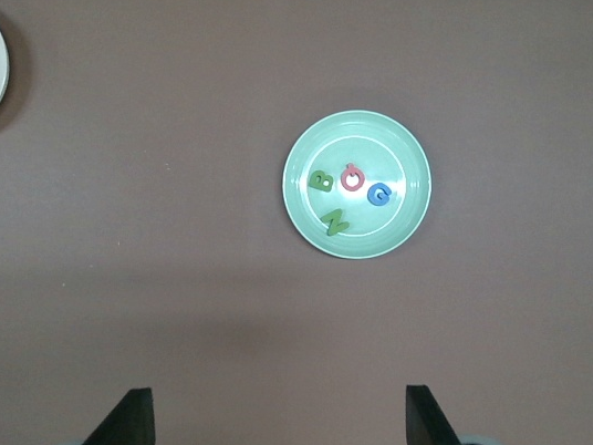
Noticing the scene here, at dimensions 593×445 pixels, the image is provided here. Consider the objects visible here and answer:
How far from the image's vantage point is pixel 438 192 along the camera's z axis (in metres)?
0.59

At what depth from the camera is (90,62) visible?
2.010 ft

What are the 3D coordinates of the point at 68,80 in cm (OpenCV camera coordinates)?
(-32.1, -20.0, 61.4)

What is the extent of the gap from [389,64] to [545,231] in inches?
12.53

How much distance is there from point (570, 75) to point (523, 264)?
0.27 metres

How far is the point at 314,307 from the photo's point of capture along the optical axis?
1.964 feet

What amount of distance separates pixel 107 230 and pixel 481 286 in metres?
0.53

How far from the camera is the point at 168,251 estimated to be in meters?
0.61

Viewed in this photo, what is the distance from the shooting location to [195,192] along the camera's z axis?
23.87 inches

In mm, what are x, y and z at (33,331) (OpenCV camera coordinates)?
(-378, 157, 617)

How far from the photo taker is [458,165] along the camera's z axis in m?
0.59

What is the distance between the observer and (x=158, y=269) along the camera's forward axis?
1.996 feet

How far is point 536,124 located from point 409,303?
0.30 meters

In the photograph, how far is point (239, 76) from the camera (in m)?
0.60

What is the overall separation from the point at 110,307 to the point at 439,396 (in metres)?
0.49

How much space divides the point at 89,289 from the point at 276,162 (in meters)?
0.32

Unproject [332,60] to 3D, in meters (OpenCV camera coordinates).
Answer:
(0.050, -0.224, 0.598)

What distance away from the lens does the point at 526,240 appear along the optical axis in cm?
58.6
